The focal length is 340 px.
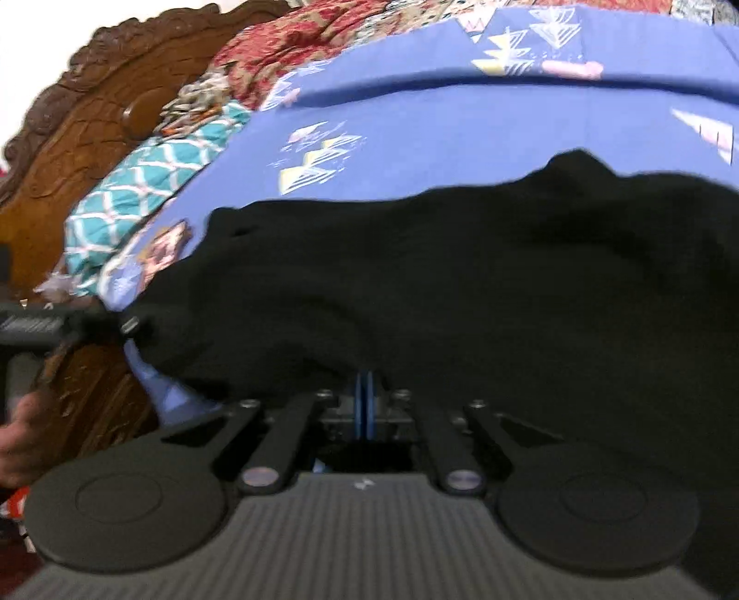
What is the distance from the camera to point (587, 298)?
0.16 m

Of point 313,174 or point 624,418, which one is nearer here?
point 624,418

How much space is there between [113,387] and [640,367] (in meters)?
0.87

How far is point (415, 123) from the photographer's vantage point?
0.42 metres

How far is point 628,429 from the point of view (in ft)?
0.37

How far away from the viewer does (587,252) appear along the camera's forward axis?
0.17m

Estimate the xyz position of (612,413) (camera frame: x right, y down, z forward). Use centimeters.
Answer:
(11.4, 5.4, 12.1)

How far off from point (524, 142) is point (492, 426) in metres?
0.33

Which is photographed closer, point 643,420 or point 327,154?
point 643,420

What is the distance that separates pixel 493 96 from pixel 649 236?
354mm

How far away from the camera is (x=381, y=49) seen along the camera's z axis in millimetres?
576

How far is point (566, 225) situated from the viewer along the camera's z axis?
18.3 cm

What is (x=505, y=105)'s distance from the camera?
372 mm

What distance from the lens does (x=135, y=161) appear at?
684 mm

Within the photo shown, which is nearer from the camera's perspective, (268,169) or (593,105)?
(593,105)

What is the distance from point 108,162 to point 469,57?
0.99 metres

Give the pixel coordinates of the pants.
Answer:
(462, 286)

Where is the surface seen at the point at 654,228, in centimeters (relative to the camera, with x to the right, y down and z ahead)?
(17.0, -3.9, 14.4)
